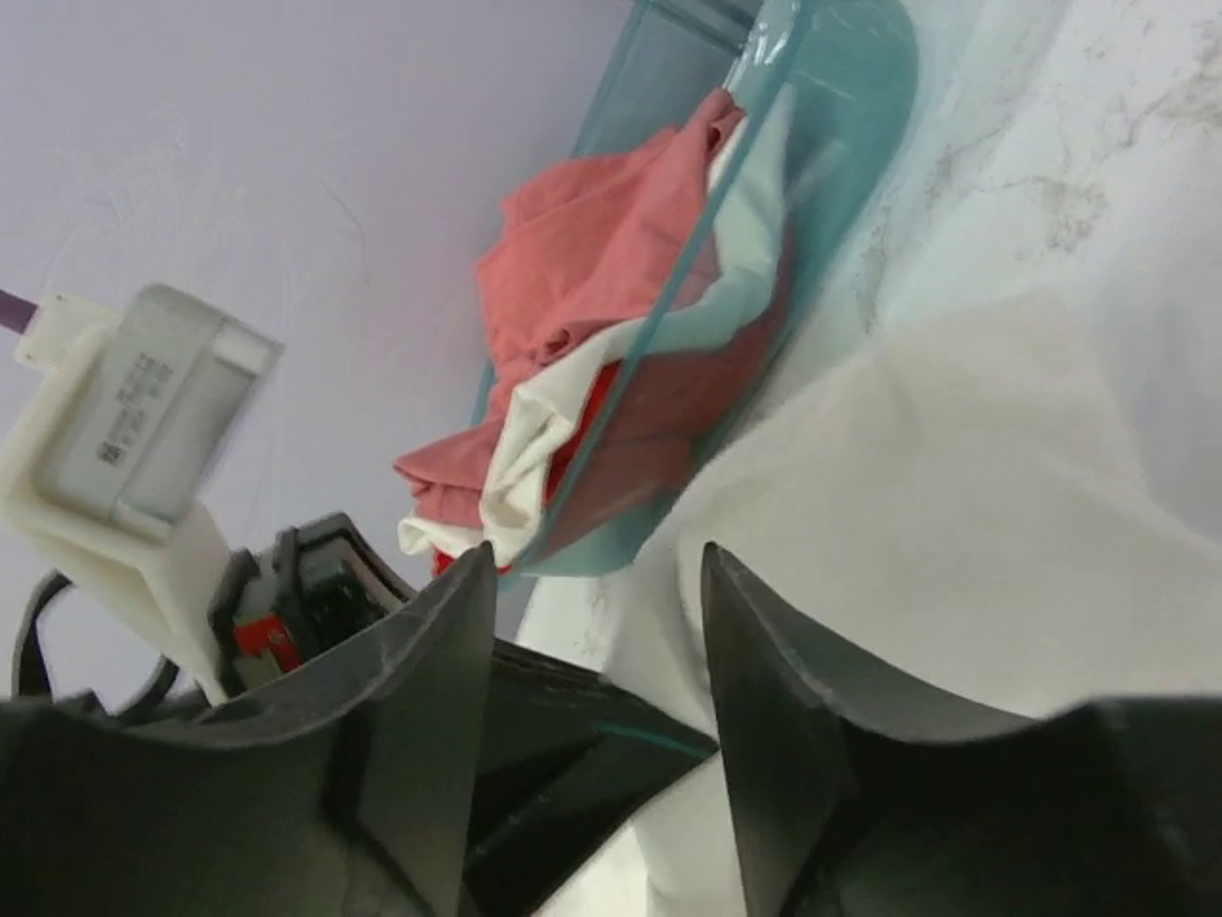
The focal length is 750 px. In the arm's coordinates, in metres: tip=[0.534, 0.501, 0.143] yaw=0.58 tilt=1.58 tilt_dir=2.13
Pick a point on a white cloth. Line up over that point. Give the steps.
White cloth: pixel (749, 224)
Spot straight below the gripper: (965, 674)
Offset right in the image: about -0.017 m
Offset up in the image: about 0.220 m
Image right, in the arm's axes = (cos(yaw), sin(yaw)) = (cos(0.58), sin(0.58)) = (0.836, 0.548)
Image up, in the arm's axes = (-sin(yaw), cos(yaw)) = (-0.548, 0.836)
Move = offset right * image right + offset up * image up = -0.017 * (0.836, 0.548) + 0.220 * (-0.548, 0.836) = (-0.135, 0.175) m
Goal = tip + move = (0.534, 0.501) + (-0.135, 0.175) = (0.399, 0.676) m
Distance to move = sqrt((-0.135)^2 + 0.175^2) = 0.221 m
Already lined up (within 0.02 m)? 0.221 >= 0.02, so no
